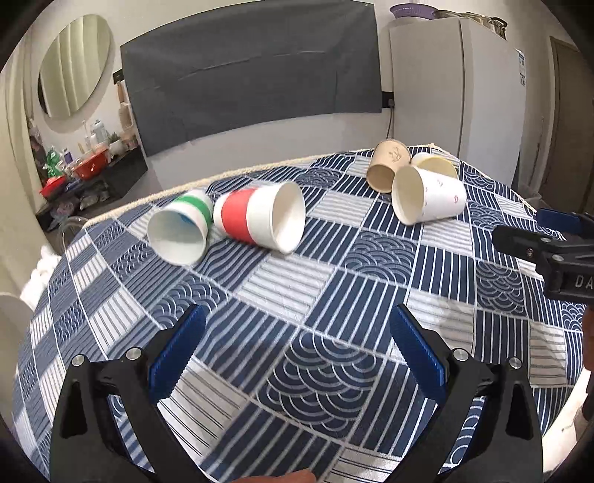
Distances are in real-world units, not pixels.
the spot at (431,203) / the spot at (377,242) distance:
0.080 m
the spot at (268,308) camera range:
0.198 m
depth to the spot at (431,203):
0.226 m
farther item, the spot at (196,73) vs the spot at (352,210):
The spot at (196,73)
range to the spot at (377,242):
0.250 m
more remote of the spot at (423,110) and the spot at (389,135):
The spot at (389,135)
